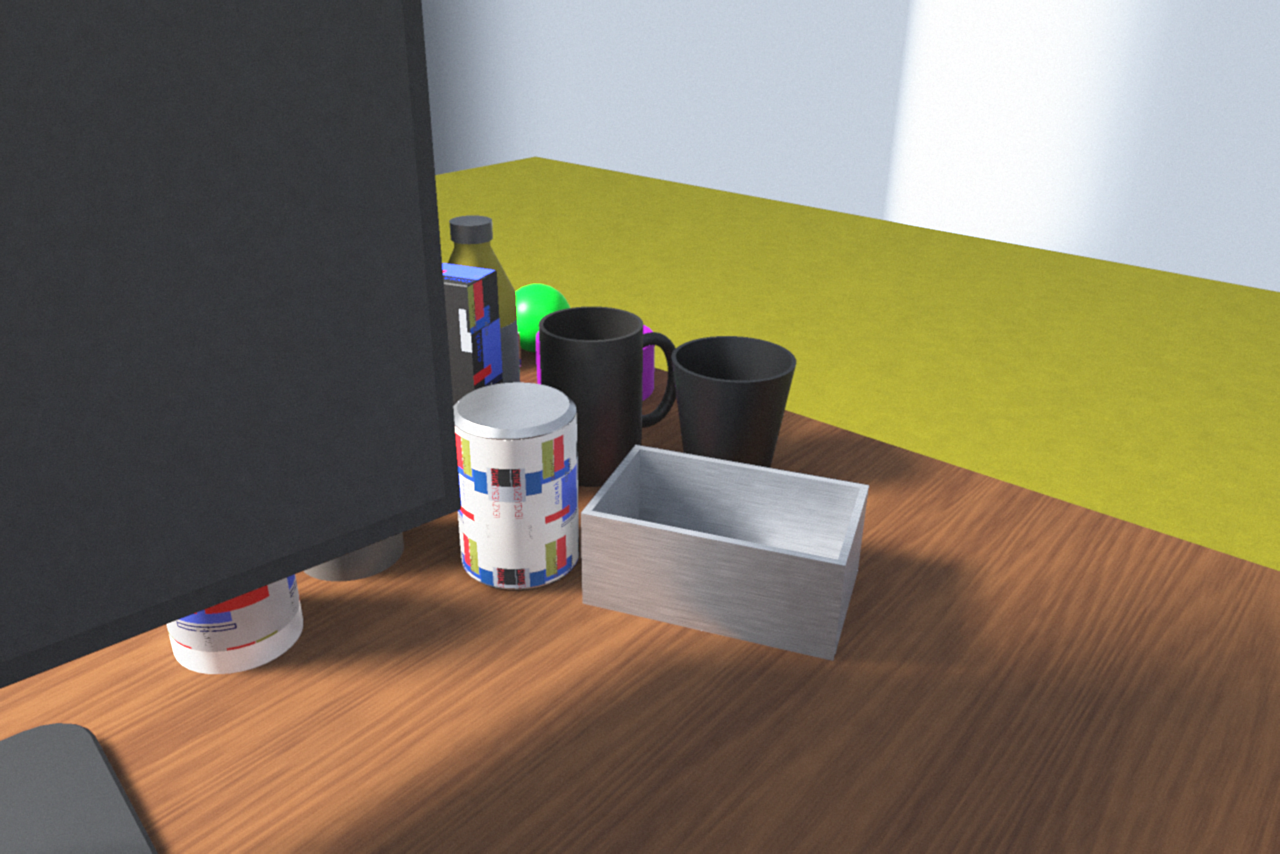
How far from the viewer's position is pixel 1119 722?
1.624 feet

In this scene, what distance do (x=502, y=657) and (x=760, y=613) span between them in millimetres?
145

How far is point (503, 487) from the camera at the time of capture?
554 mm

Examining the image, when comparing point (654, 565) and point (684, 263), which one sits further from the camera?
point (684, 263)

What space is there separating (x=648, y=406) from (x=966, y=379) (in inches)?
105.99

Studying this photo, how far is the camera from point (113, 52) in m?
0.32

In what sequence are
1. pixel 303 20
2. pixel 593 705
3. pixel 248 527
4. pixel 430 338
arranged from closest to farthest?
pixel 303 20 < pixel 248 527 < pixel 430 338 < pixel 593 705

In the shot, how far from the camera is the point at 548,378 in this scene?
68.6 centimetres

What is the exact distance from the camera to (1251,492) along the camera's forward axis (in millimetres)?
2608

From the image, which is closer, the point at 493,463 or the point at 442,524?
the point at 493,463

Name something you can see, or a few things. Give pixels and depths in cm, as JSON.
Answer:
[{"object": "cup", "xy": [732, 405], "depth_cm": 66.0}, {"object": "can", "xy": [517, 485], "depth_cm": 55.4}]

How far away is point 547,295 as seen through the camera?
0.91 meters

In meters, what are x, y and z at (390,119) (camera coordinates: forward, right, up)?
(0.394, -0.102, 0.125)

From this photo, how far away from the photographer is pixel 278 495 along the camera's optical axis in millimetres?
417

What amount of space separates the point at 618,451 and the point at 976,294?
148.28 inches

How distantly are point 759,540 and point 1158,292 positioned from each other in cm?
421.9

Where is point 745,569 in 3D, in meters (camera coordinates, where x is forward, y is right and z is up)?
(0.530, 0.058, -0.078)

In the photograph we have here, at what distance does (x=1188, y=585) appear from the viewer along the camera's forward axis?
1.984ft
